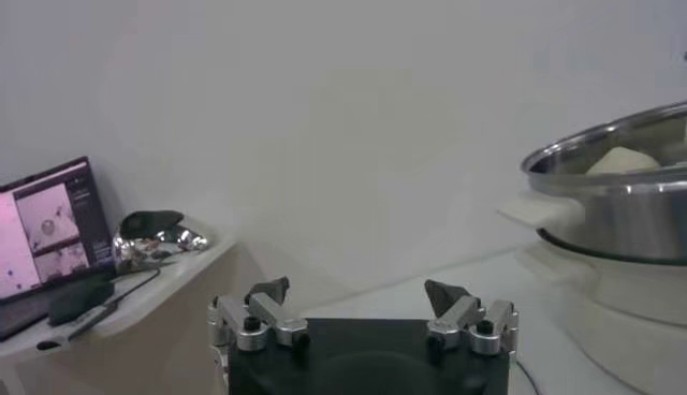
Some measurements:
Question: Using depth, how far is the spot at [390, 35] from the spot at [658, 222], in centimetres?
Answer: About 52.4 cm

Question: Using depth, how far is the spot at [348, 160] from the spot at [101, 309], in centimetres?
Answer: About 45.7 cm

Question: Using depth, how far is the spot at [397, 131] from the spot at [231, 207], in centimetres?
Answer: About 37.2 cm

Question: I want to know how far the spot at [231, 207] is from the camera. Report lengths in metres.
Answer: About 0.733 m

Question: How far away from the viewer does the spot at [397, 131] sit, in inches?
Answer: About 26.5 in

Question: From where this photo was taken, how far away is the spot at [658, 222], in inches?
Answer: About 9.7 in

